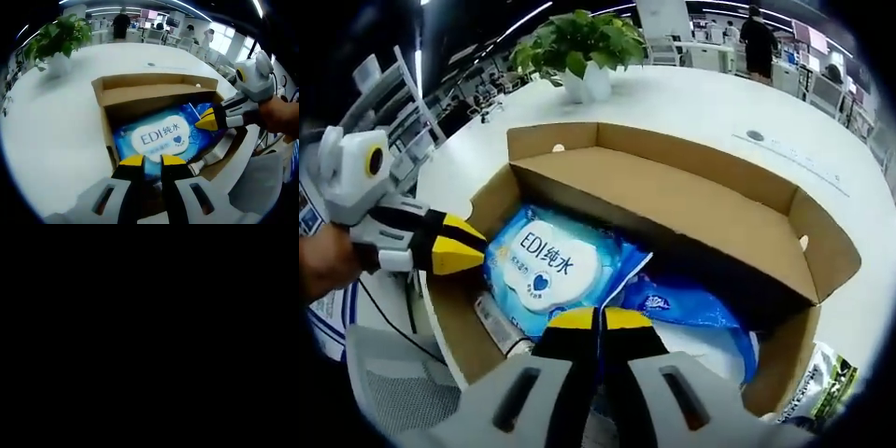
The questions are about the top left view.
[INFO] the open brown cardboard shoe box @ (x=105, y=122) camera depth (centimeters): 11.9
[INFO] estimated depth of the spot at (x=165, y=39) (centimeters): 264.5
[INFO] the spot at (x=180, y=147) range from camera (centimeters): 15.9
